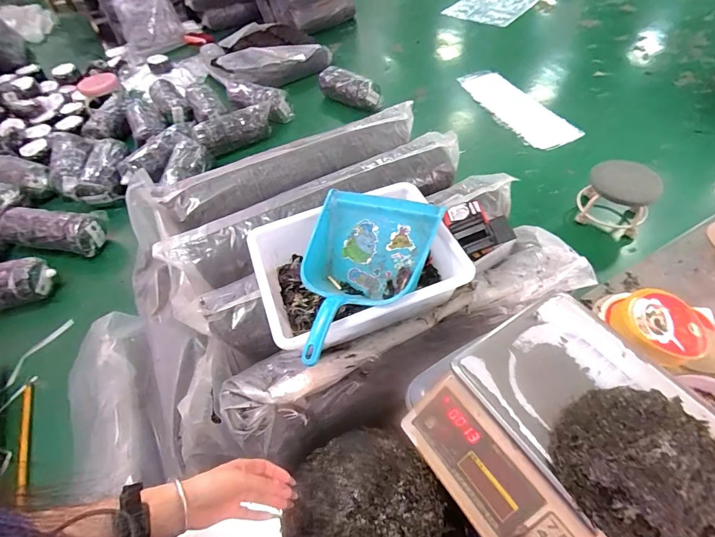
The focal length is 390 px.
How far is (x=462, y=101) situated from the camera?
2390 millimetres

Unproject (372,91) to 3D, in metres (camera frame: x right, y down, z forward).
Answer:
(0.092, -1.103, 2.409)

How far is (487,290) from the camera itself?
733mm

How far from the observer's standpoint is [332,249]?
0.744m

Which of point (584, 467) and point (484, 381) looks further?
point (484, 381)

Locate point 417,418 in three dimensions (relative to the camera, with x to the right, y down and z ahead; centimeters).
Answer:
(9.0, 22.5, 57.9)

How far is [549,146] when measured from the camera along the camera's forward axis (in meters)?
2.212

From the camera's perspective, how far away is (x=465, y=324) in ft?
2.394

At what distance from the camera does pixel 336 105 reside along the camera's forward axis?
252.8cm

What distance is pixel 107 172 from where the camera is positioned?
7.184 ft

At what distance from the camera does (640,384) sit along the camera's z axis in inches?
19.87

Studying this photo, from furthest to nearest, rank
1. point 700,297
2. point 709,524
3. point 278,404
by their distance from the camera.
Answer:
1. point 700,297
2. point 278,404
3. point 709,524

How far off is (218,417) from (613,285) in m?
0.908

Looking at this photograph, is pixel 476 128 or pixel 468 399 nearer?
pixel 468 399

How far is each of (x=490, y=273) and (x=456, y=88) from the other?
212.1cm

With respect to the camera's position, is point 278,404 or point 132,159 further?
point 132,159

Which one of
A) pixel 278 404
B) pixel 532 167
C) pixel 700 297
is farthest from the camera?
pixel 532 167

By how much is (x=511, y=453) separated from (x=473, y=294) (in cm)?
29.5

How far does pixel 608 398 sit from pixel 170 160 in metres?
2.336

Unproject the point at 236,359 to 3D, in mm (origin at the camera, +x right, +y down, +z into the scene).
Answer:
(-231, 174, 739)

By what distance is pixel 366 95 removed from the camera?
238.4 centimetres

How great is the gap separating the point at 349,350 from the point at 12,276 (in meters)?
1.804

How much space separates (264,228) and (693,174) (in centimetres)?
230.7
